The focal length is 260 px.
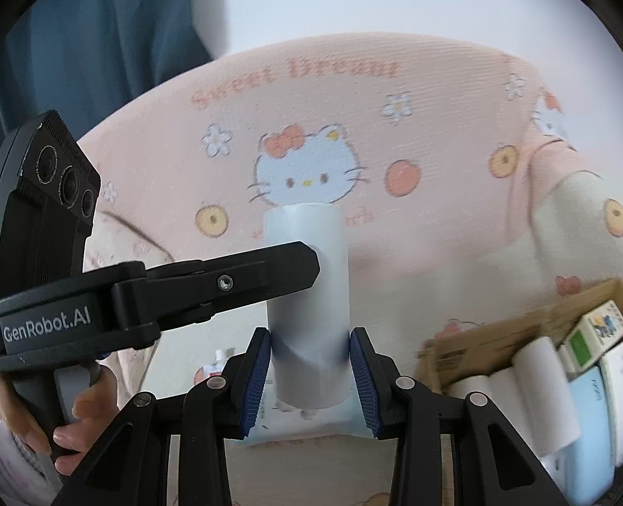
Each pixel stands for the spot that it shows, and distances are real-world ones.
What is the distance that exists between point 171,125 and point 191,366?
0.435 metres

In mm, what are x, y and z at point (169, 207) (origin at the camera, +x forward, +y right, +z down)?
(439, -276, -92)

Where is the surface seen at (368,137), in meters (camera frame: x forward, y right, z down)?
(0.395, 0.097, -0.195)

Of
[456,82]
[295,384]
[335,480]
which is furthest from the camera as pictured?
[456,82]

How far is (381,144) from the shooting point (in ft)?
1.311

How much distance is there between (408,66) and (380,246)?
0.340 m

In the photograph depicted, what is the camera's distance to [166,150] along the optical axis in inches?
15.42

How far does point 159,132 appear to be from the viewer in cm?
37.4

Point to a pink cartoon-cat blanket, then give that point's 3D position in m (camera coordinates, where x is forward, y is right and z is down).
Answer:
[389,145], at (0.399, 0.134, -0.186)

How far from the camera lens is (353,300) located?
0.448 metres

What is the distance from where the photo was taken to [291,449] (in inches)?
10.78

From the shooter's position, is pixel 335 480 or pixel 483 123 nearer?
pixel 335 480

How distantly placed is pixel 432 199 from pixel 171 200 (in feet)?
1.617

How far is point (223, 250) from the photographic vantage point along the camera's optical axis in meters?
0.476

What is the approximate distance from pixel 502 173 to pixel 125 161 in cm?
73.3

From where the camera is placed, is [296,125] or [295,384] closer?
[295,384]

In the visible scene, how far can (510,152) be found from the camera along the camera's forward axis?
331mm

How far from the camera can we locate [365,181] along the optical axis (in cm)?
43.2
